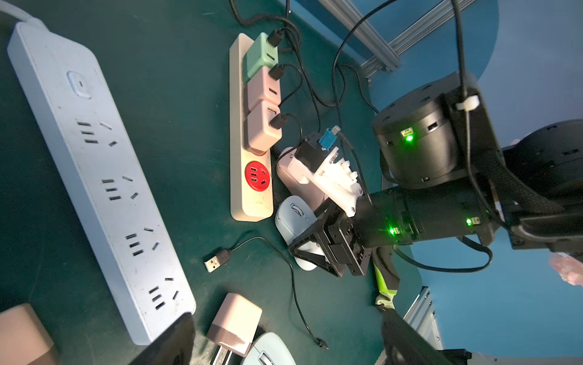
Operator: How much left-right adjustment before the fingers are lined up with the white power strip at 61,79?
Robot: Left: 16.2 cm
Operator: right shift needed to reach the USB connector at 221,257? True or false?
Robot: False
Operator: Distance of the USB connector at 221,257 from the lens?
Robot: Roughly 22.3 cm
